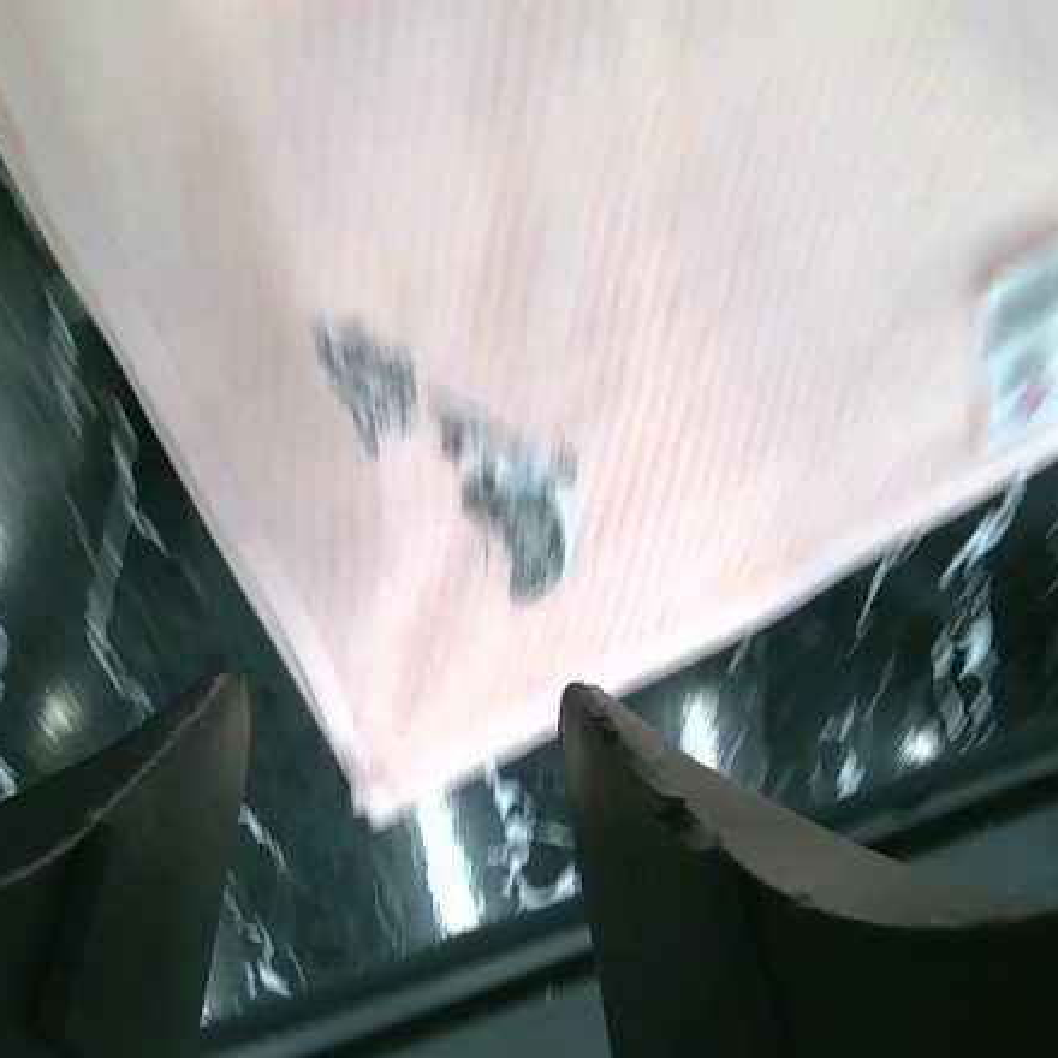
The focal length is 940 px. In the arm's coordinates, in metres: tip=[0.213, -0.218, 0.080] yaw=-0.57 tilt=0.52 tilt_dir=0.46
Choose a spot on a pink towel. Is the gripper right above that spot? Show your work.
Pink towel: pixel (551, 335)
Going straight down, the gripper lands at: (311, 535)
Error right in the picture: about 0.057 m
Error up in the picture: about 0.043 m
Picture right, in the arm's axes = (cos(yaw), sin(yaw)) = (cos(-0.57), sin(-0.57)) = (0.842, -0.540)
Picture up, in the arm's axes = (-sin(yaw), cos(yaw)) = (0.540, 0.842)
Move = error right * picture right + error up * picture up = 0.057 * (0.842, -0.540) + 0.043 * (0.540, 0.842) = (0.071, 0.005) m
New position = tip + move = (0.213, -0.218) + (0.071, 0.005) = (0.284, -0.213) m
Distance to move = sqrt(0.071^2 + 0.005^2) = 0.071 m
Lined up (within 0.02 m)? 0.071 >= 0.02, so no
